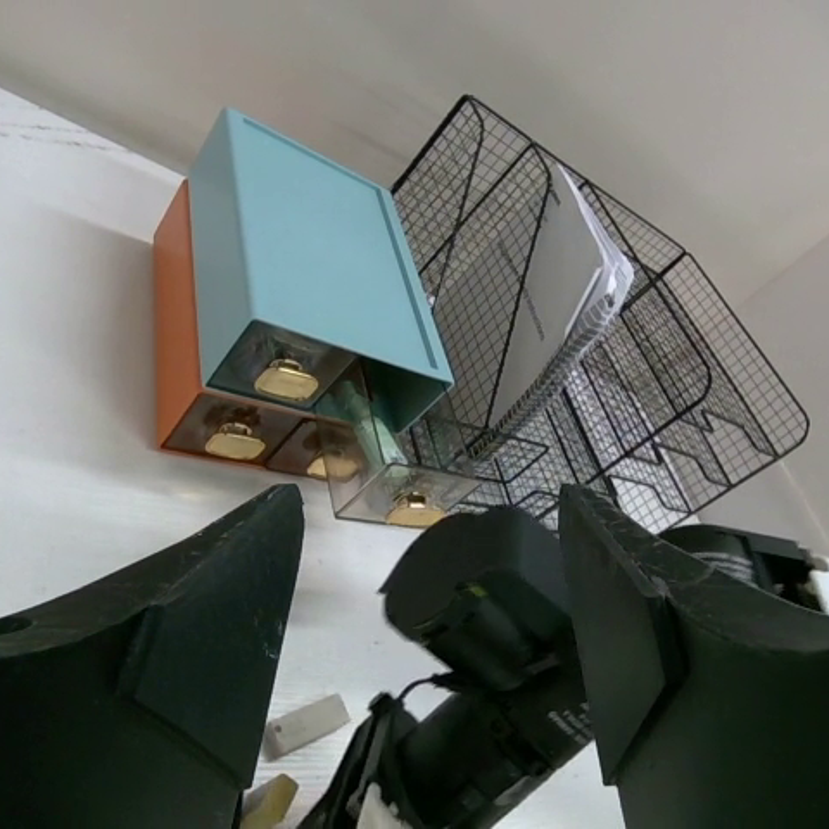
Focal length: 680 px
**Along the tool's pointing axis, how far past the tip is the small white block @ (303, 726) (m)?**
0.036 metres.

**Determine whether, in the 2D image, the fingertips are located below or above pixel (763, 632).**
Above.

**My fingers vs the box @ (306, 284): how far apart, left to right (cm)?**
9.0 centimetres to the left.

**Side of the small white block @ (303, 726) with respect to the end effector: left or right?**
Left.

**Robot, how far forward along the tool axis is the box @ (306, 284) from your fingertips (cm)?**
27.5 centimetres.

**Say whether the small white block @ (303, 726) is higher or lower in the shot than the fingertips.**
Lower.

